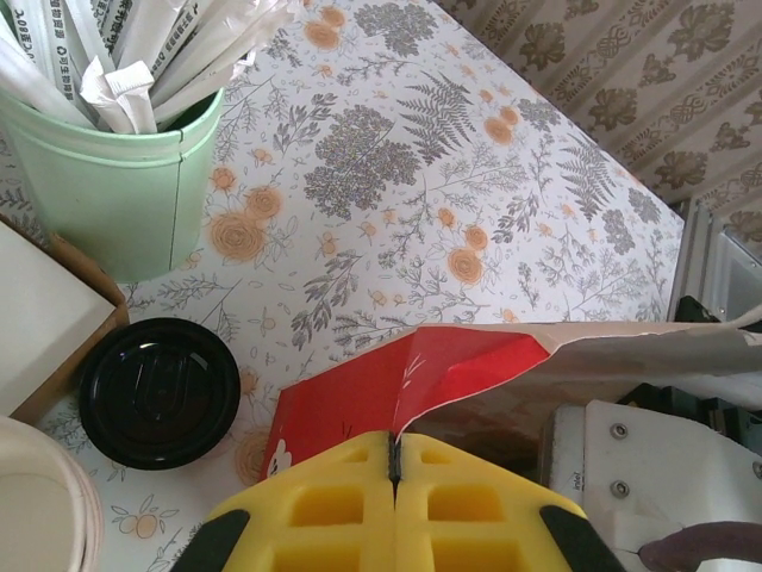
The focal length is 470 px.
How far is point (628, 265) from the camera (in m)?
0.581
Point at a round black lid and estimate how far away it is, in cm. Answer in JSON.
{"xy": [155, 393], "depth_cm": 29.0}
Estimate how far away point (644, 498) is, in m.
0.152
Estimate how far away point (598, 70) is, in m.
0.665
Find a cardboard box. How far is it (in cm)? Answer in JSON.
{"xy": [43, 322], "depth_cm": 26.2}
